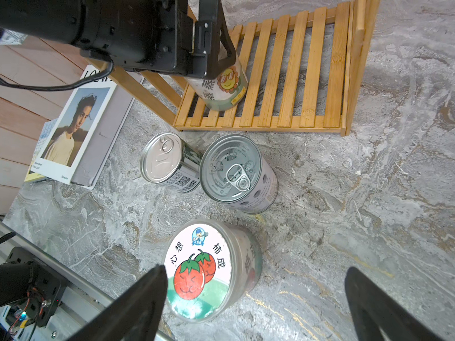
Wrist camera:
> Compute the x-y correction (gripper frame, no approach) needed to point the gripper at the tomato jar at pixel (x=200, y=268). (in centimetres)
The sideways and vertical offset from the gripper's axis to the tomato jar at pixel (x=200, y=268) is 5.2 cm to the left and 7.0 cm down.
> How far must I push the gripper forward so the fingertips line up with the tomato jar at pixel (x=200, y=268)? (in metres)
The fingertips would draw even with the tomato jar at pixel (x=200, y=268) after a forward move of 0.058 m.
